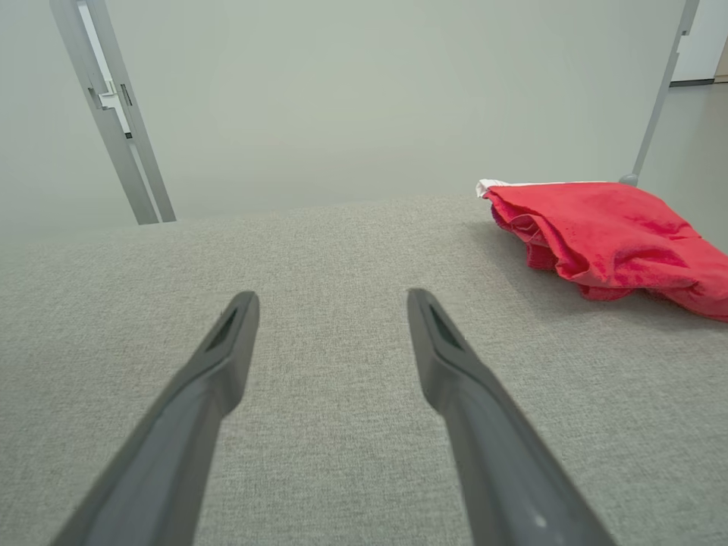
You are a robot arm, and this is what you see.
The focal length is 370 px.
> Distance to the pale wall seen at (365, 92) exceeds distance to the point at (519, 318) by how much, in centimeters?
39.3 cm
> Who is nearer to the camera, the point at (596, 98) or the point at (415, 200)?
the point at (415, 200)
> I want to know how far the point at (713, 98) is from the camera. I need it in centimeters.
289.4 cm
